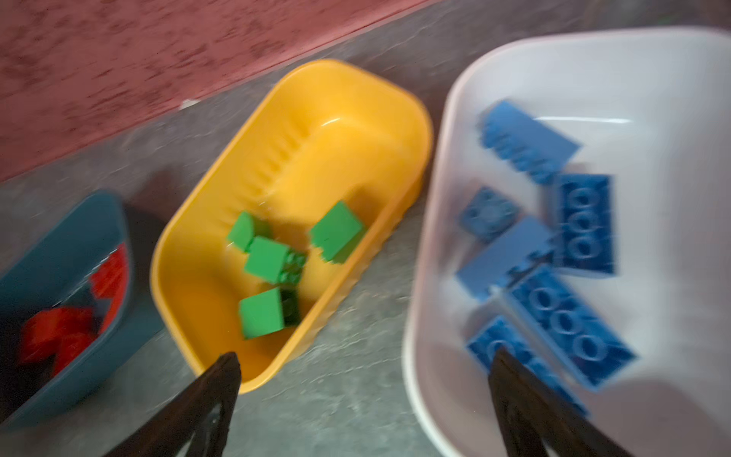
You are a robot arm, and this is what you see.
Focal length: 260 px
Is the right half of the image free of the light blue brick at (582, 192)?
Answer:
no
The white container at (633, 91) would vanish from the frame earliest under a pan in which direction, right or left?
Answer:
left
